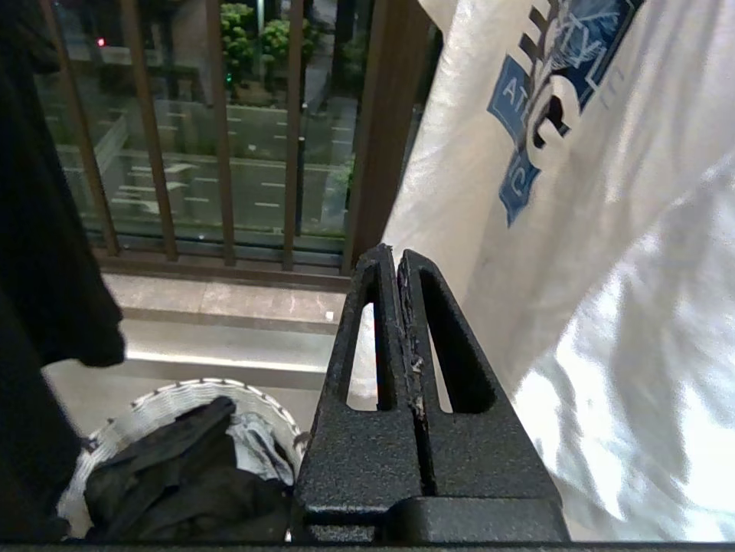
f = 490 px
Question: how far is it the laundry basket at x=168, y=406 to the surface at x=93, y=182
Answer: 479 mm

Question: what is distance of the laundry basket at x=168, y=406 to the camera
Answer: 837 mm

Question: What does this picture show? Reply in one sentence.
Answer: A black gripper points toward a railing above a road at night, with a white cloth with a blue print on the right, dark fabric on the left and a white basket of clothes below.

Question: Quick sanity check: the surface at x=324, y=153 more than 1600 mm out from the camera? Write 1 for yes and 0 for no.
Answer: 0

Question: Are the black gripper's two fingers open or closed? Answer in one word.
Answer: Closed

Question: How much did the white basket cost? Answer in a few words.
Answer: Can't tell from the photo.

